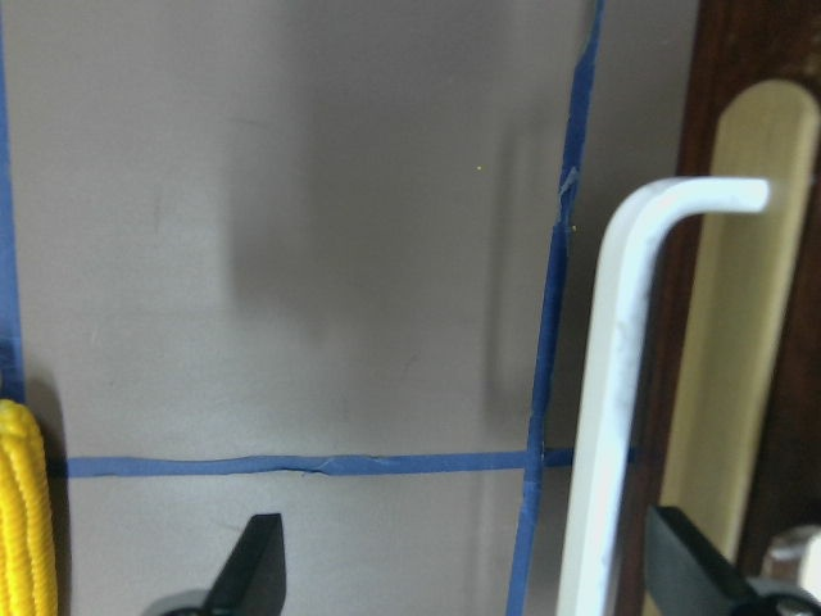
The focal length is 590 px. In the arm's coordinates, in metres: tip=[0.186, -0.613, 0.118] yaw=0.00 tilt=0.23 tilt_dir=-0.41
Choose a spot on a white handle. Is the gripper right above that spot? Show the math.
White handle: at (617, 385)
Where the gripper would land: (385, 377)
Error right in the picture ~ 0.033 m
Error up in the picture ~ 0.043 m
Picture right, in the arm's axes = (cos(yaw), sin(yaw)) = (cos(0.00), sin(0.00)) = (1.000, 0.000)
Picture up, in the arm's axes = (-sin(yaw), cos(yaw)) = (0.000, 1.000)
Move = error right * picture right + error up * picture up = 0.033 * (1.000, 0.000) + 0.043 * (0.000, 1.000) = (0.033, 0.043) m
Target = tip + move = (0.186, -0.613) + (0.033, 0.043) = (0.219, -0.570) m
Length of the move = sqrt(0.033**2 + 0.043**2) = 0.054 m
Lined up (within 0.02 m)? 0.054 >= 0.02, so no
